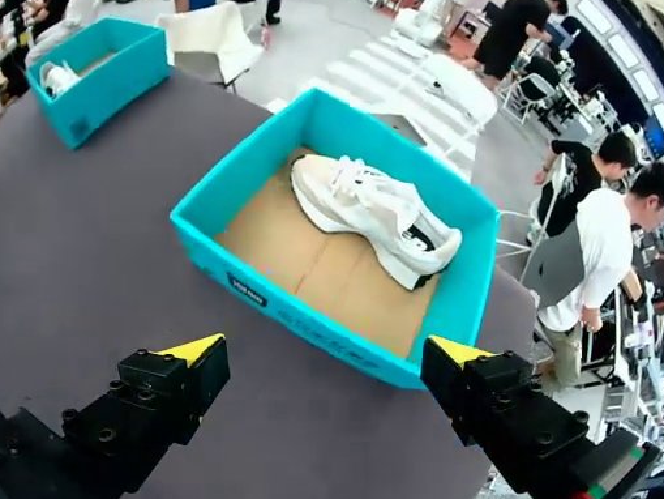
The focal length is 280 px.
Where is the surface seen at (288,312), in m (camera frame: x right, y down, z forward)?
(-0.046, 0.068, 0.287)

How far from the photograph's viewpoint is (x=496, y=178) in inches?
80.01

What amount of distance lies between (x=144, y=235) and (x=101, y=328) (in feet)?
0.539

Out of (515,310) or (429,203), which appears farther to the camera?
(515,310)

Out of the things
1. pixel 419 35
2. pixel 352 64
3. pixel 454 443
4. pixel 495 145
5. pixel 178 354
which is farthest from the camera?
pixel 419 35

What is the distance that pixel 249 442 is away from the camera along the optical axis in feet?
0.977

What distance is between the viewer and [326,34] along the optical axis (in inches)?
89.20

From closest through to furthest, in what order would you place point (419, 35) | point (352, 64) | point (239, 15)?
point (239, 15), point (352, 64), point (419, 35)

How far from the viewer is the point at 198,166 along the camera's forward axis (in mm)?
431

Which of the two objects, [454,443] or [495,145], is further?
[495,145]

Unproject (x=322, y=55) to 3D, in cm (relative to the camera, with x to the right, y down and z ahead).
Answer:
(-7.5, -175.1, 204.2)

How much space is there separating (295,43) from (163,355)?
9.076 ft

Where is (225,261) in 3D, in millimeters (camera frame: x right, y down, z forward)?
(-107, 13, 260)

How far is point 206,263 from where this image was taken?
1.044 ft

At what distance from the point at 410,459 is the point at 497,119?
349.3cm

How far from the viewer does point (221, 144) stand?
1.508 ft

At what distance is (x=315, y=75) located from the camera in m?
1.870

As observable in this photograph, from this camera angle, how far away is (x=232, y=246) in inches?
15.47

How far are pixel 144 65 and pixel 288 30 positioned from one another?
2.507 m

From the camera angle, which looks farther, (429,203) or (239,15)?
(239,15)

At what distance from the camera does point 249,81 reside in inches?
64.97

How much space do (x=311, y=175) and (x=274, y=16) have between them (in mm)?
2819

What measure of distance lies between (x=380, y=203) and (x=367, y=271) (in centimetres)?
12.1
